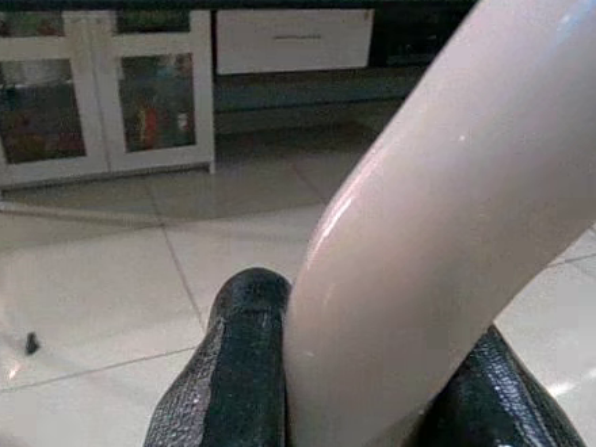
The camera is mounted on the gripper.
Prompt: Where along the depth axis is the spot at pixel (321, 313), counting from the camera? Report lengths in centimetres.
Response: Roughly 6.1 cm from the viewpoint.

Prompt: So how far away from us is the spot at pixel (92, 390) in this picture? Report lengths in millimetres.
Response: That's 967 mm.

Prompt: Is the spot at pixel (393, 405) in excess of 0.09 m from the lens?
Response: No

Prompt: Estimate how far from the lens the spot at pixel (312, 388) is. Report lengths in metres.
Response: 0.064 m from the camera.

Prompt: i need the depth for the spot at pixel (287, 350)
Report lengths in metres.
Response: About 0.067 m from the camera.

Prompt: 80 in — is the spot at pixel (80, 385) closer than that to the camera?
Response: Yes

